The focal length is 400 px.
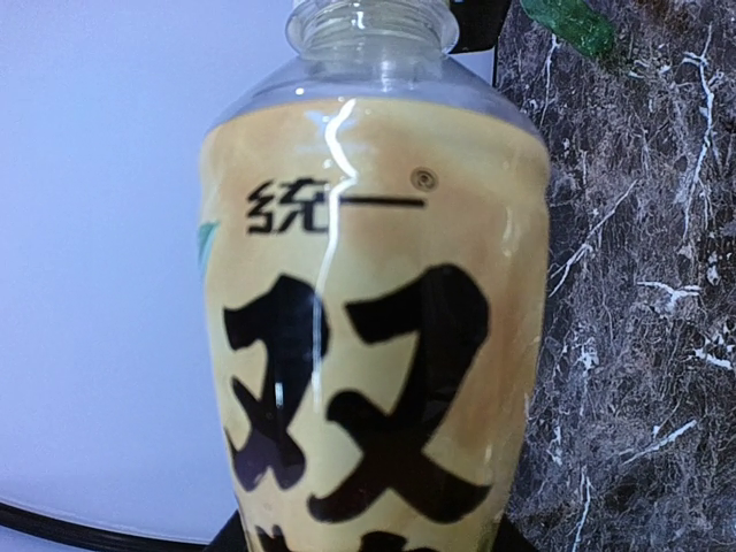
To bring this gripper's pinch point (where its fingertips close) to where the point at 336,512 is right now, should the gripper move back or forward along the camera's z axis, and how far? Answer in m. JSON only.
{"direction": "back", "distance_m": 0.043}

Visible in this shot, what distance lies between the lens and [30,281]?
0.424 metres

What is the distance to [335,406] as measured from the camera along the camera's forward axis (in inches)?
1.96

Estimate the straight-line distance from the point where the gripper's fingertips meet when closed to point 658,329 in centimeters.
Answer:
33.4

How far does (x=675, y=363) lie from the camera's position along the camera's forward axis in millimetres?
261

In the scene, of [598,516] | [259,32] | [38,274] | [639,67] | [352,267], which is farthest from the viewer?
[259,32]

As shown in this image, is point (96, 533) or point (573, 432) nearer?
point (573, 432)

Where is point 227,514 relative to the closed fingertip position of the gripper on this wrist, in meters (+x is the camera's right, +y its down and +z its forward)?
(-0.211, 0.323, 0.433)

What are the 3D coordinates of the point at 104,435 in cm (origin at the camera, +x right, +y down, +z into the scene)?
(-37.4, 23.2, 46.5)

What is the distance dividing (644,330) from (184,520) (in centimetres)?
67.3

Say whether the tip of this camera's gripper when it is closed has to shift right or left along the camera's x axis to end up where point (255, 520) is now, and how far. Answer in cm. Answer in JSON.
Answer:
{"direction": "left", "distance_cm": 1.9}

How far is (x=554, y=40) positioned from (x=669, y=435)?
20.64 inches

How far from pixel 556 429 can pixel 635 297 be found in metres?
0.168

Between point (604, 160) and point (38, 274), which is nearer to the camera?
point (604, 160)

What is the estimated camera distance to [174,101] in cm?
48.0

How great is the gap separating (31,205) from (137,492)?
17.92 inches

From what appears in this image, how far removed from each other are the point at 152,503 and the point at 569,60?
890 mm

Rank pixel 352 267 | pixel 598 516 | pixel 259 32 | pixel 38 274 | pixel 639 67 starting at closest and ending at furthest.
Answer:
pixel 352 267 → pixel 598 516 → pixel 639 67 → pixel 38 274 → pixel 259 32

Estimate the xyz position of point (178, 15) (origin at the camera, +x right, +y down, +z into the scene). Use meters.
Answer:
(-0.274, -0.400, 0.468)

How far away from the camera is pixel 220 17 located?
0.489m

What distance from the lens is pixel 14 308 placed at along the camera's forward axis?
41.5 centimetres

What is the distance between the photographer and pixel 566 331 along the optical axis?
39.7 cm

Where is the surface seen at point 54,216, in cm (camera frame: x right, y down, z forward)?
(-42.4, -8.4, 43.3)

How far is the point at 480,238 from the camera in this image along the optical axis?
0.174 ft

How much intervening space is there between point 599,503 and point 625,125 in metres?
0.396

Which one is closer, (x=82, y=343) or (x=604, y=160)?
(x=604, y=160)

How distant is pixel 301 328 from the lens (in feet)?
0.165
